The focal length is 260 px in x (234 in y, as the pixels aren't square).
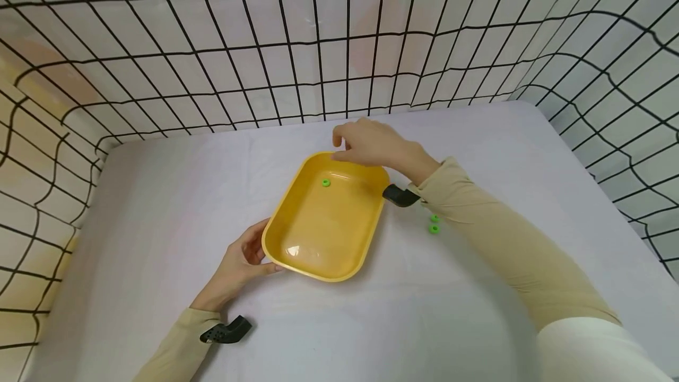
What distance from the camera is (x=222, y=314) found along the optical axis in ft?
1.300

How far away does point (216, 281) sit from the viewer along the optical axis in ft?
1.214

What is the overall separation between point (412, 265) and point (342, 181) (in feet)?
0.714

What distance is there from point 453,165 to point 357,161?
0.117 metres

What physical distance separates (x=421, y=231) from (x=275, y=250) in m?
0.262

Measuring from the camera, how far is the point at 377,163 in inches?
12.39

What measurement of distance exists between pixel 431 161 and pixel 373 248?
21.1 centimetres

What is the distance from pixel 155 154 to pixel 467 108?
0.729 metres

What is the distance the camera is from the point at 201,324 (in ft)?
1.130

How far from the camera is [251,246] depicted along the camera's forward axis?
1.388ft

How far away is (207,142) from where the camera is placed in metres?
0.581

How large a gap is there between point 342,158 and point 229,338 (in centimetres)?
32.4

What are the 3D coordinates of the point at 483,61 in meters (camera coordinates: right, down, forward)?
(0.302, -0.294, 0.519)

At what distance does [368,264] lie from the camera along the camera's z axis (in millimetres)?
438

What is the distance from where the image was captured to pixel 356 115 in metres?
0.601

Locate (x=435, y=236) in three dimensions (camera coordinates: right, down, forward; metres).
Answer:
(0.182, 0.089, 0.461)

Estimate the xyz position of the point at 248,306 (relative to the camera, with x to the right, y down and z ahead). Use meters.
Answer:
(-0.135, 0.200, 0.405)

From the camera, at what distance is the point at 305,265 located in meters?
0.426
